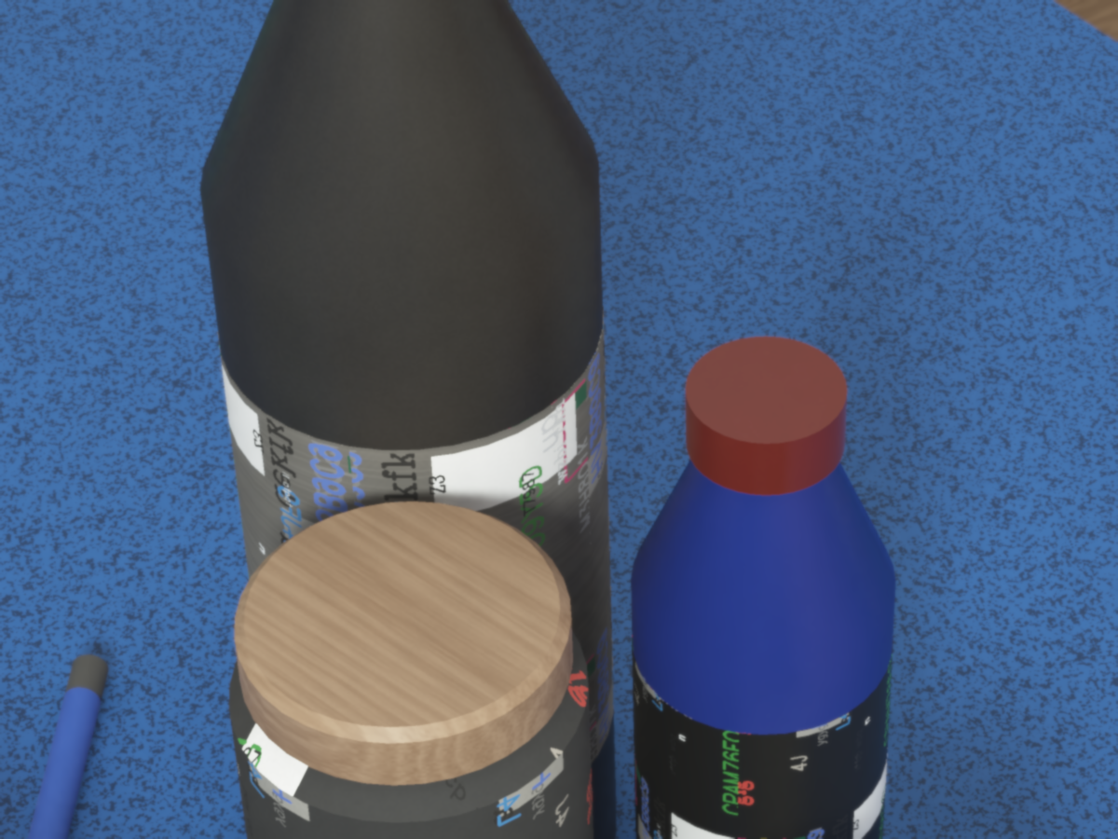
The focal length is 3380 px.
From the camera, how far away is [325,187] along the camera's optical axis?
0.61 metres

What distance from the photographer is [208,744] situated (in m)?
0.79

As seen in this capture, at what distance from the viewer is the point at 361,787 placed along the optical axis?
607 mm

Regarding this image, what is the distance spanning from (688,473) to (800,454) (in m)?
0.03

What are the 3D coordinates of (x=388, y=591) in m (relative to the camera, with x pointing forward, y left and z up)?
(0.621, 0.031, -0.032)

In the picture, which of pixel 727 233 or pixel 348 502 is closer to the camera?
pixel 348 502

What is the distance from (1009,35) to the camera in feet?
3.23

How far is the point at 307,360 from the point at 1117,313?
32.8cm

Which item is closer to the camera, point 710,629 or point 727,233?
point 710,629

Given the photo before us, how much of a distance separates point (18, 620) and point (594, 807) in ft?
0.54

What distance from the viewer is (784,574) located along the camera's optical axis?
0.64m

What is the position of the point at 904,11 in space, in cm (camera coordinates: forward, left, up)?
(99.6, -10.2, 12.0)

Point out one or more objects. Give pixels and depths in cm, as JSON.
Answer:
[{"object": "jar", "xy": [410, 683], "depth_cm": 60.3}]

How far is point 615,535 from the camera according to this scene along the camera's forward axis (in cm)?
83.5

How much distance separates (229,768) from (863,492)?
0.18 meters

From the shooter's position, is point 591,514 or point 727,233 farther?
point 727,233

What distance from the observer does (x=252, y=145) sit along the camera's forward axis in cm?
61.9

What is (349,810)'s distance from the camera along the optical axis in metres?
0.61
